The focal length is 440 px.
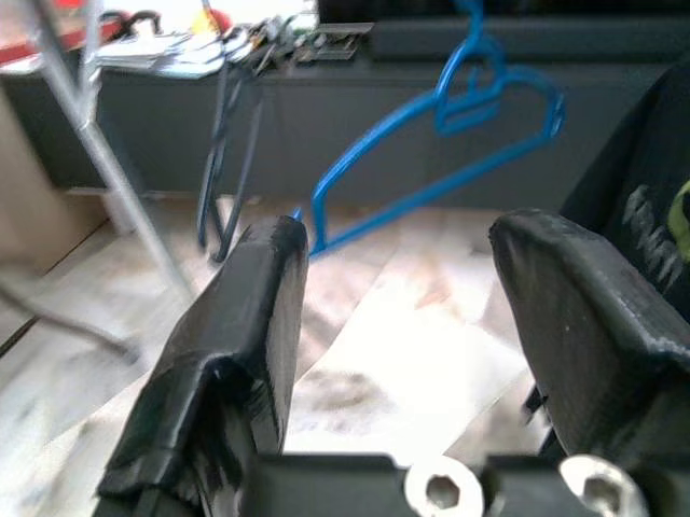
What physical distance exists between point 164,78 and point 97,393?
2.460 feet

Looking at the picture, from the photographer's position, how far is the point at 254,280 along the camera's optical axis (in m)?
0.066

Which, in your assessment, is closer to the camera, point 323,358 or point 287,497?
point 287,497

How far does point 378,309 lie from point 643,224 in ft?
2.847

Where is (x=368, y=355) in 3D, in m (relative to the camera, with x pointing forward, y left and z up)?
(1.081, -0.057, -0.258)

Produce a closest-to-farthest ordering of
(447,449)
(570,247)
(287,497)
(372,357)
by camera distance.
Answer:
(287,497) → (570,247) → (447,449) → (372,357)

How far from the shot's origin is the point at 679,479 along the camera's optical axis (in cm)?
5.3

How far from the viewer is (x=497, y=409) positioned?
93.4cm

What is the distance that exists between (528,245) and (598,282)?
0.018 m

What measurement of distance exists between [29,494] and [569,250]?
3.579 ft

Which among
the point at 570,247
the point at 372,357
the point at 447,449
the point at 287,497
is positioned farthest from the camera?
the point at 372,357

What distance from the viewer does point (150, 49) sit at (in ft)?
3.580

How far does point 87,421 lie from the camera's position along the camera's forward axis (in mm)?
938

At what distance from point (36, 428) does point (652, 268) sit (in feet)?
3.776

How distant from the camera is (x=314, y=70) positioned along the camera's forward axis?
39.77 inches

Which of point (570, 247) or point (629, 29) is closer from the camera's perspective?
point (570, 247)

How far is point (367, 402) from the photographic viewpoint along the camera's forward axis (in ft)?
3.165

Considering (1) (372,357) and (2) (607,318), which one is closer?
(2) (607,318)

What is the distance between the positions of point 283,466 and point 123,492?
0.78 inches

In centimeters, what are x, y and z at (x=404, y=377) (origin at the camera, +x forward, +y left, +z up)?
(101.9, -14.0, -29.4)

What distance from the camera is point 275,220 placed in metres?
0.087

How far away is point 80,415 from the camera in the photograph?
3.117ft

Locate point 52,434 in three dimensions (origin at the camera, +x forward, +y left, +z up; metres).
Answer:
(0.915, 0.625, -0.389)
